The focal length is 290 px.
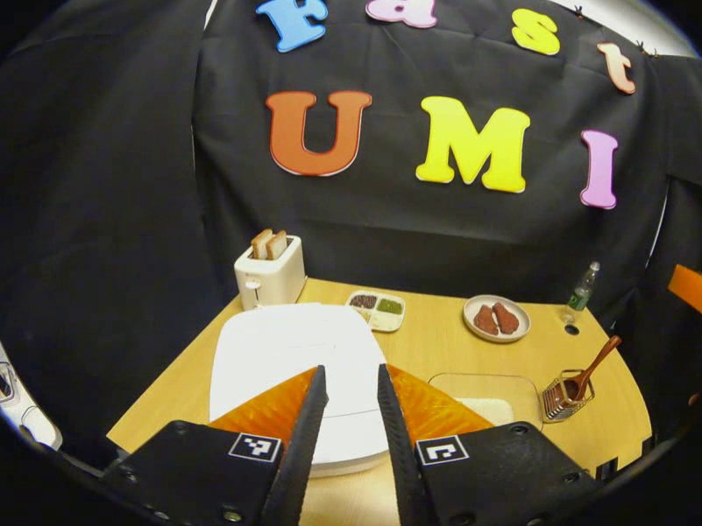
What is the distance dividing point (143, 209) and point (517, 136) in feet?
3.578

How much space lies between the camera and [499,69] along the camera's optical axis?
21.09 inches

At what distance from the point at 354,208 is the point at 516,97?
24.87 inches

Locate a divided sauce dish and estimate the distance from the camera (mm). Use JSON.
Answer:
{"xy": [376, 308], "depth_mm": 716}

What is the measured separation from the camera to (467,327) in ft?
2.094

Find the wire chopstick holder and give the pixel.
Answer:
(564,396)

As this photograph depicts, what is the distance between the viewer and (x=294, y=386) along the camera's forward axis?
120mm

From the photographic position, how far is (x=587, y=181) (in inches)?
23.95

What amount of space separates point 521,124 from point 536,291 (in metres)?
0.623

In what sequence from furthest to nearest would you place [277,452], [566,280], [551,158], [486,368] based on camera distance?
[566,280] > [551,158] > [486,368] > [277,452]

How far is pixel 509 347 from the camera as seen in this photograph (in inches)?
21.55

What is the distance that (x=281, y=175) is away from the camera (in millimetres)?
756

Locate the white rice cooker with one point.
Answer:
(294,348)

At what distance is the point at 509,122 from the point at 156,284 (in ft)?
3.850

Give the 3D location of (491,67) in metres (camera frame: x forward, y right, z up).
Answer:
(0.539, 0.399, 0.636)

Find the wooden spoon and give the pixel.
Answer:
(592, 361)

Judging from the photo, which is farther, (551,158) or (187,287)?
(187,287)

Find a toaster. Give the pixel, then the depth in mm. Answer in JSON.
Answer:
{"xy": [268, 274], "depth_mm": 576}

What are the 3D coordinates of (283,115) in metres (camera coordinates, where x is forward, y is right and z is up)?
(0.679, -0.200, 0.476)

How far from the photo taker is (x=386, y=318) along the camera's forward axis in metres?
0.678

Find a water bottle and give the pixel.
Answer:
(580, 285)

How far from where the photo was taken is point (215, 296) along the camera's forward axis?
36.18 inches

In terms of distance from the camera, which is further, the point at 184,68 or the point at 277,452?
the point at 184,68
